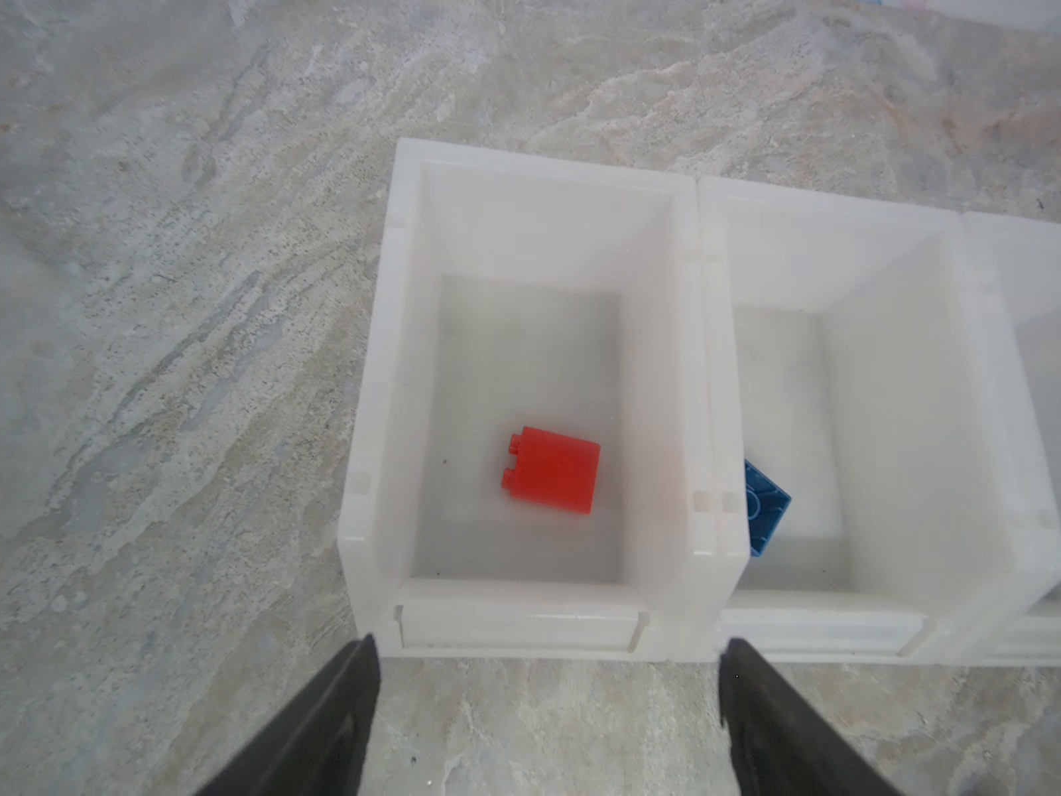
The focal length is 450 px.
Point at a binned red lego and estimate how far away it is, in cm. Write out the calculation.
Location: (551, 476)
Opposite edges: (516, 461), (595, 479)
Size in pixels = √((595 − 516)² + (479 − 461)²) = 81 px
Real size ≈ 3.8 cm
Depth = focal length × real size / size in pixels = 450 × 3.8 / 81 = 21.1 cm
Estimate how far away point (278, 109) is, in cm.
26.1
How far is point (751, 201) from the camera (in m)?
0.18
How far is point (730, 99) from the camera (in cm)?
30.4
